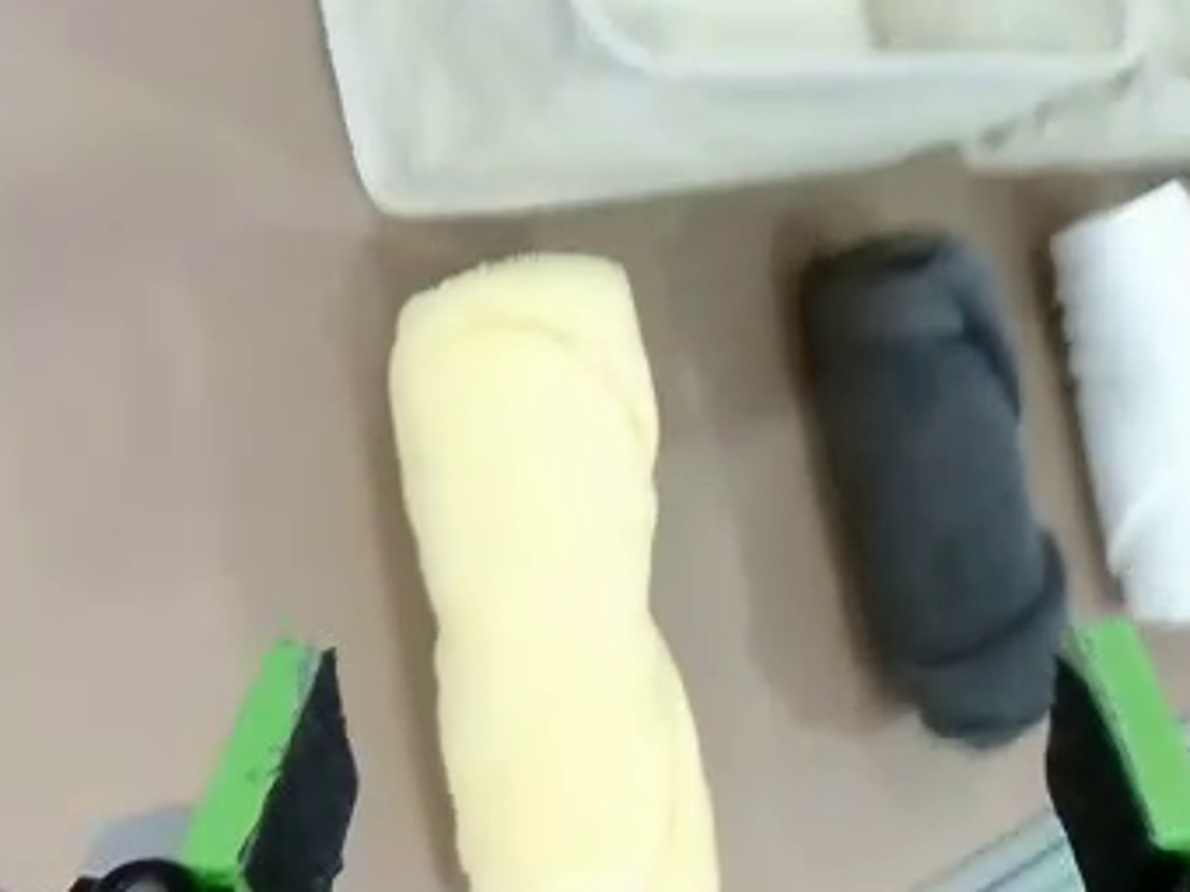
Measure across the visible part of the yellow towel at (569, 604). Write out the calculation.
Actual size ≈ 6.4 cm
Endpoints: (436, 623), (647, 594)
Apparent size = √((647 − 436)² + (623 − 594)²) = 213 px
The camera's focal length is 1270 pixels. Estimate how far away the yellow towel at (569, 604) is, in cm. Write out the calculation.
Depth = focal length × actual size ÷ apparent size = 1270 × 6.4 ÷ 213 = 38.2 cm
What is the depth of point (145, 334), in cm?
36.2
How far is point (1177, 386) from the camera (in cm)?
57.8
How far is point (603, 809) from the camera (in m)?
0.352
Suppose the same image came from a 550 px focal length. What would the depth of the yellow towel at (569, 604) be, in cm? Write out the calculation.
Depth = focal length × actual size ÷ apparent size = 550 × 6.4 ÷ 213 = 16.5 cm
